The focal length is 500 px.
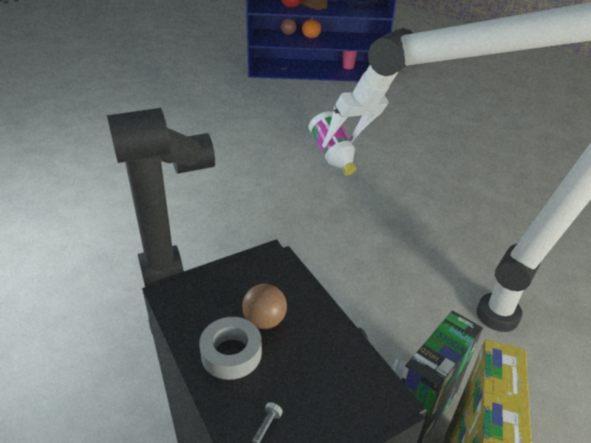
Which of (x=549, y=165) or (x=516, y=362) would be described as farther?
(x=549, y=165)

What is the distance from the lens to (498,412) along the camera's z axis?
65.1 centimetres

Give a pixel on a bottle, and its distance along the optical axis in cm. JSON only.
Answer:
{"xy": [335, 145], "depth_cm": 114.1}

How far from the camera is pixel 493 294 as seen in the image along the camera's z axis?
110.3cm

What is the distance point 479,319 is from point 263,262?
742 mm

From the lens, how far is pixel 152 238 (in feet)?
2.87

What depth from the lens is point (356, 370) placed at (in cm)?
45.8

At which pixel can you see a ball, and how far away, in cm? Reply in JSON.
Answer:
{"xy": [264, 306], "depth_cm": 46.6}

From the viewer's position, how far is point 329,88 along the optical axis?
2.10 meters

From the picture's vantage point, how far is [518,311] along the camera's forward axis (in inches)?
43.76

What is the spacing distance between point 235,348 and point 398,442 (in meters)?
0.17

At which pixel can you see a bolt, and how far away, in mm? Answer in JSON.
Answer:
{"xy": [272, 413], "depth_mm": 412}

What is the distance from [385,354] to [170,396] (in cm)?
56.1

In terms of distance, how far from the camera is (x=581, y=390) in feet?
3.28

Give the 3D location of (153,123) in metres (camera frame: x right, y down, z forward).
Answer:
(-0.201, -0.138, 0.709)

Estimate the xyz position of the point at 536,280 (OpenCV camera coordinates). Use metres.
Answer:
(0.596, 0.145, 1.241)

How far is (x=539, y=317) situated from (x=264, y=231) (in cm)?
70.2

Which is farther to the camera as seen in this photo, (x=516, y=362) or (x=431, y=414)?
(x=431, y=414)

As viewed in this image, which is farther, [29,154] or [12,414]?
[29,154]

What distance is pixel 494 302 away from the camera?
3.606ft
